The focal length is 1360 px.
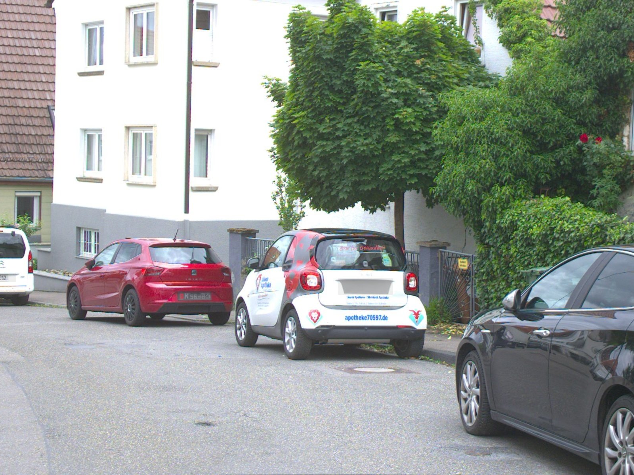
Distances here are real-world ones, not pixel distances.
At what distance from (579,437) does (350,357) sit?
842cm

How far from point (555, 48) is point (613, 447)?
14.9 meters

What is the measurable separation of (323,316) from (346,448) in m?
6.37

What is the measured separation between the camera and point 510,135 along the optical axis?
17714 mm

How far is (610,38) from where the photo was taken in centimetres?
1776

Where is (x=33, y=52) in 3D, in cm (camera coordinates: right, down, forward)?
(-917, -596, 4395)

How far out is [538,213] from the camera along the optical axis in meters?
17.3

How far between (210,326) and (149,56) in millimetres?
12548

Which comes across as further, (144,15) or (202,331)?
(144,15)

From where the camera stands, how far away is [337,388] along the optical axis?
1269 cm

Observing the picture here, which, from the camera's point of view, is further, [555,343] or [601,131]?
[601,131]

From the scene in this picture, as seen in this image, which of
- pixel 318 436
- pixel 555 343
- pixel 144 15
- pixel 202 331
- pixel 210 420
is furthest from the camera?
pixel 144 15

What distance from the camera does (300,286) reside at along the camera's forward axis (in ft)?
52.2

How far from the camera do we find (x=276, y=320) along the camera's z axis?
656 inches

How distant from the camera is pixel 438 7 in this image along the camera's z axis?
2431 centimetres

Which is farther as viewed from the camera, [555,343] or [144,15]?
[144,15]

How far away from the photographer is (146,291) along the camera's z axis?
71.5ft

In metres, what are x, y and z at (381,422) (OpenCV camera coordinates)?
(0.49, 1.41, 10.39)

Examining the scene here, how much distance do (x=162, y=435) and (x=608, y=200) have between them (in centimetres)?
1023

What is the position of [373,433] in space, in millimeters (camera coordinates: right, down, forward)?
(410, 1422, 9925)

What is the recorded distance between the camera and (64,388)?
12.8m

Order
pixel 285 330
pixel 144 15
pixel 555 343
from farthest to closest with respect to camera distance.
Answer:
pixel 144 15
pixel 285 330
pixel 555 343

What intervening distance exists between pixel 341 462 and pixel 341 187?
45.0 ft
